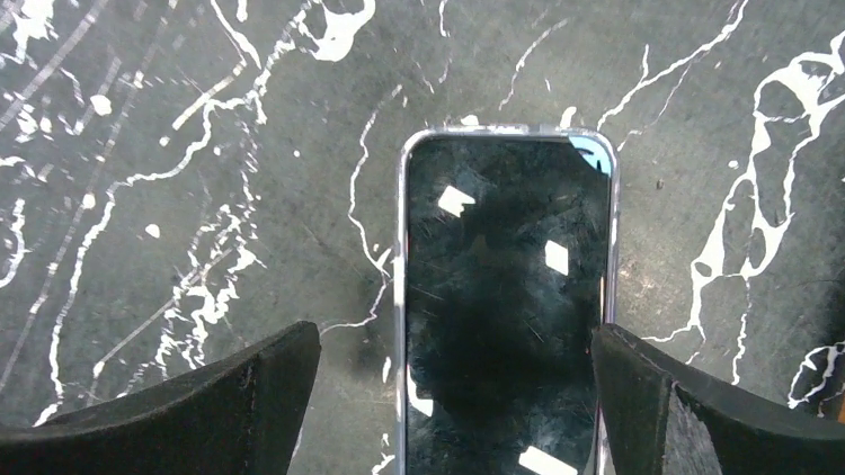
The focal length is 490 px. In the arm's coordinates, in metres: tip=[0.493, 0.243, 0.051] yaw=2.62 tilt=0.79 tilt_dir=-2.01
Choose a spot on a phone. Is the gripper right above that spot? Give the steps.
Phone: at (508, 188)
Spot straight below the gripper: (460, 319)
Error right in the picture ≈ 0.017 m
Error up in the picture ≈ 0.045 m
Picture right, in the arm's axes = (cos(yaw), sin(yaw)) = (cos(2.62), sin(2.62)) = (-0.867, 0.498)
Picture up, in the arm's axes = (-sin(yaw), cos(yaw)) = (-0.498, -0.867)
Move = error right * picture right + error up * picture up = 0.017 * (-0.867, 0.498) + 0.045 * (-0.498, -0.867) = (-0.037, -0.031) m
New position = tip + move = (0.493, 0.243) + (-0.037, -0.031) = (0.456, 0.212) m
Length of the move = sqrt((-0.037)^2 + (-0.031)^2) = 0.048 m
Lined up (within 0.02 m)? 0.048 >= 0.02, so no
